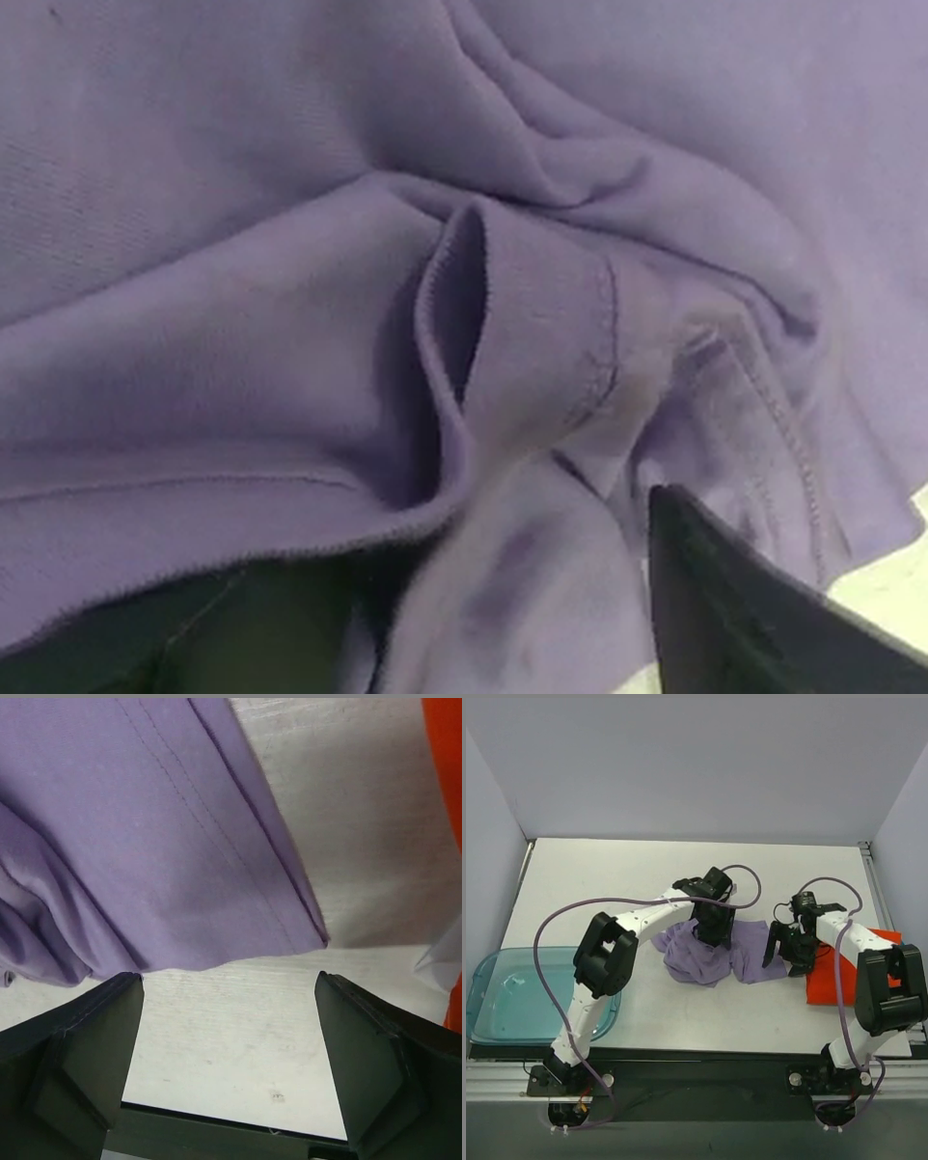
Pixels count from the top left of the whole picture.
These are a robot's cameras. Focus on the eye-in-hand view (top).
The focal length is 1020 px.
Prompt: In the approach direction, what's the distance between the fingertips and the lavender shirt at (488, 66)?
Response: 4.3cm along the approach axis.

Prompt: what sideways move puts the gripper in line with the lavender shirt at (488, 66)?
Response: Around 0.2cm left.

